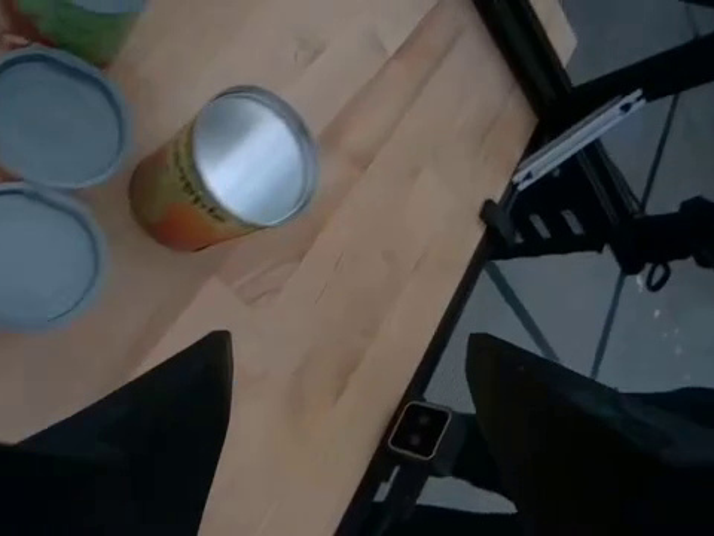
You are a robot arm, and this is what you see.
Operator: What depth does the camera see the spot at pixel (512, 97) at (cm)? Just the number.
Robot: 58.2
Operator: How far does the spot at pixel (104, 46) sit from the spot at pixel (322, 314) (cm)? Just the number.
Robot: 22.2
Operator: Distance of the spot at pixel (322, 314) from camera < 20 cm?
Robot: nope
